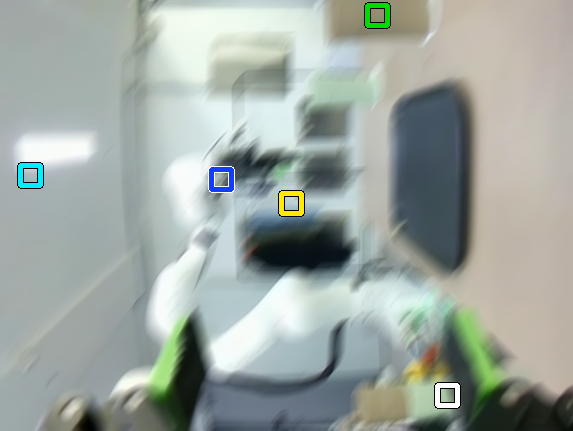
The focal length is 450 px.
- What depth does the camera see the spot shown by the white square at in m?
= 0.77
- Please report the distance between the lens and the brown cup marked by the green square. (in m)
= 0.61
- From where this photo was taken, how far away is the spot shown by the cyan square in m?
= 2.36
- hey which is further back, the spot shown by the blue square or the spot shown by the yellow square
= spot shown by the yellow square
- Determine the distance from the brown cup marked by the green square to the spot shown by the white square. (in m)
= 0.68
